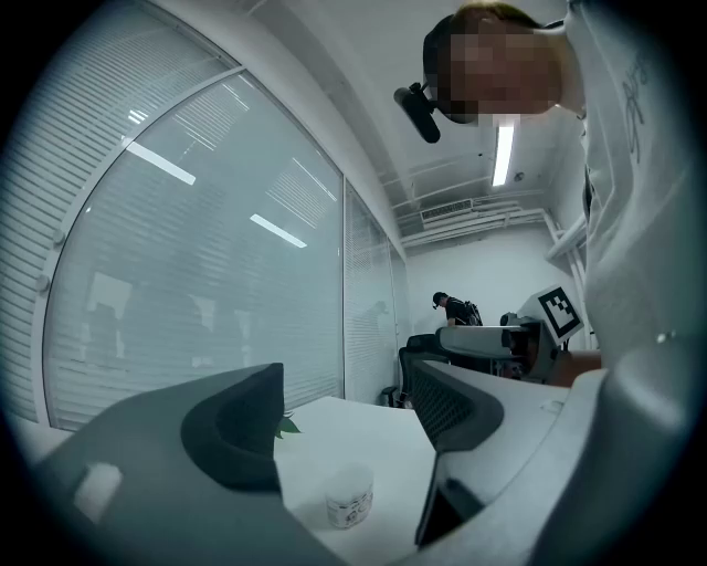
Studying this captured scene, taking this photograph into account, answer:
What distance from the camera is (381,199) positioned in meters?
2.250

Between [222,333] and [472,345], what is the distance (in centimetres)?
54.3

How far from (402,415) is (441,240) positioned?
3.248 m

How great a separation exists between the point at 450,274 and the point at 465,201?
4.113ft

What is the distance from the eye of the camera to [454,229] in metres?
2.524

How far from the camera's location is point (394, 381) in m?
1.471

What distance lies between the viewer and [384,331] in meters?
1.438

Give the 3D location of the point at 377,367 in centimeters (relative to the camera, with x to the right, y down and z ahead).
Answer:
(18.3, 63.5, 116.8)

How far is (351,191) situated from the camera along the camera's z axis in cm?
136.0

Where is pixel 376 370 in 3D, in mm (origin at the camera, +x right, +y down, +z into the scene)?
(172, 651, 1146)

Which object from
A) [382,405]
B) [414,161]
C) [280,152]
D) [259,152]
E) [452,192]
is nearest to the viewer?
[259,152]

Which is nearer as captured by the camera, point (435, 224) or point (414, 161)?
point (414, 161)

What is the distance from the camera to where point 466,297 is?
8.179 feet

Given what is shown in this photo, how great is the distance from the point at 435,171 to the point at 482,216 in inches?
41.53

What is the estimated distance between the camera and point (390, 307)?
5.534ft

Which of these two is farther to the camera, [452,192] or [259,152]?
[452,192]

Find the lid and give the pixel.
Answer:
(349, 479)

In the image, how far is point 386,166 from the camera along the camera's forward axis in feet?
7.298
